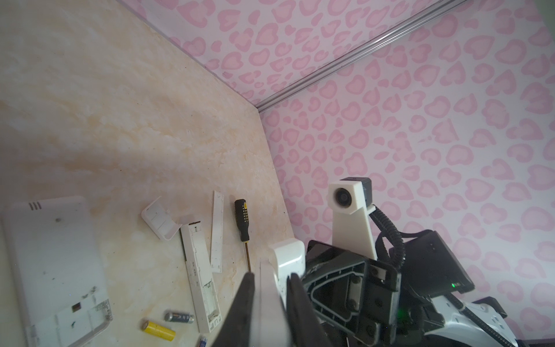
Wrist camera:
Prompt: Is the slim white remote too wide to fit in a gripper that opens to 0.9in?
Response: yep

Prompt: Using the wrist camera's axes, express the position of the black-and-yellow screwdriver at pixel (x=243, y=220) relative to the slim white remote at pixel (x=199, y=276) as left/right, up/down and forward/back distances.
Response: right: 1.7in, then up: 1.7in, then forward: 6.2in

